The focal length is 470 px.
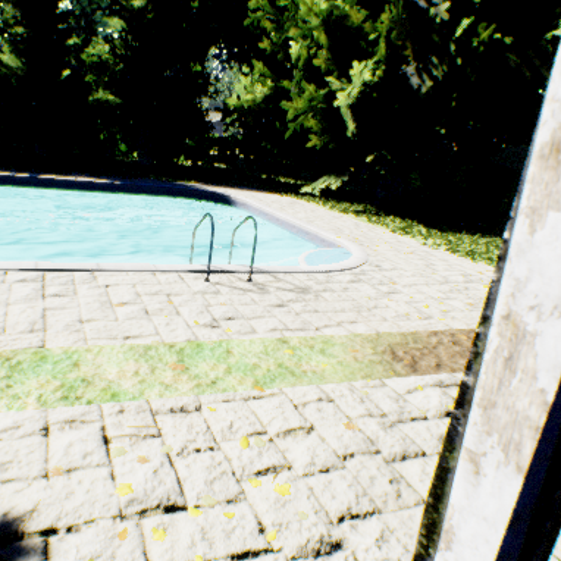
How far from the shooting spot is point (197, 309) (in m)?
5.67

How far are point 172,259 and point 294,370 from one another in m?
11.3

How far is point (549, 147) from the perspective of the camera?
31.6 inches

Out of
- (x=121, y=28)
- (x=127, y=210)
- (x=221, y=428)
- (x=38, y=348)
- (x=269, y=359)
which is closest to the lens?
(x=221, y=428)

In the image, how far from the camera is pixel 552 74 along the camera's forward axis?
80 cm

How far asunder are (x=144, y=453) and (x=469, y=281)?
7.65 metres

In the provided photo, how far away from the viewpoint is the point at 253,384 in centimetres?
420

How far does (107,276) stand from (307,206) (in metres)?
11.1

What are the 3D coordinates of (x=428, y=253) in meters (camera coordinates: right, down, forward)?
(3.29, -0.63, 11.35)

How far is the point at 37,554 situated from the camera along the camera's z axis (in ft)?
7.21

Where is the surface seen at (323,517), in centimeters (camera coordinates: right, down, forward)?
(24, 139, 285)

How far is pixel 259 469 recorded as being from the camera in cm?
313

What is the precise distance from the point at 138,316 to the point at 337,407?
7.96 feet

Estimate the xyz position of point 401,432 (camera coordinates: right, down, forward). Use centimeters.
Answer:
(92, 120, 389)

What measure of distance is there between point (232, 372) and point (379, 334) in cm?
227

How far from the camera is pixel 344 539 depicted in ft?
8.94

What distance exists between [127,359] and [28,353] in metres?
0.88

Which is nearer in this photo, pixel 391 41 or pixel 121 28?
pixel 391 41

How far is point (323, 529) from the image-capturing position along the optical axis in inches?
109

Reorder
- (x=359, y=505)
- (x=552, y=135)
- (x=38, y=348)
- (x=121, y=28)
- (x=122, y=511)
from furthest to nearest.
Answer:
(x=121, y=28)
(x=38, y=348)
(x=359, y=505)
(x=122, y=511)
(x=552, y=135)

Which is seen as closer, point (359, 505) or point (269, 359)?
point (359, 505)

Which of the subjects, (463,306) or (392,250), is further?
(392,250)

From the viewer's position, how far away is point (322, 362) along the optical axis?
4881mm
